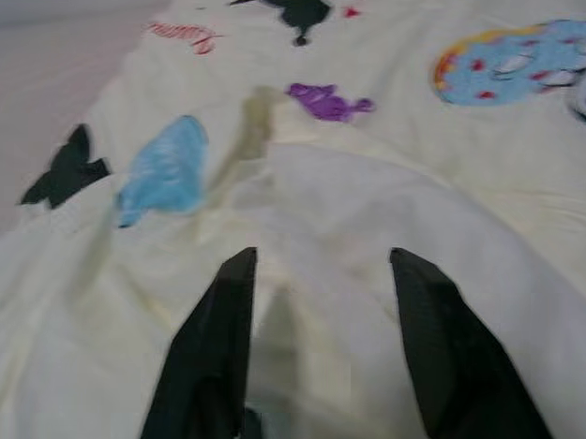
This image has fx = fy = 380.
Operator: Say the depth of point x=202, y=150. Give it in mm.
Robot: Approx. 149 millimeters.
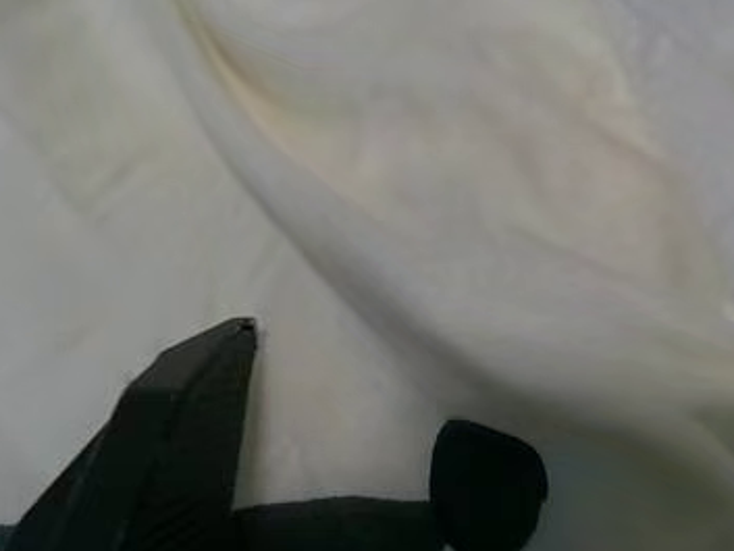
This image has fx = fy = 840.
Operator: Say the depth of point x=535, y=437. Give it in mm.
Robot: Approx. 98 millimeters.
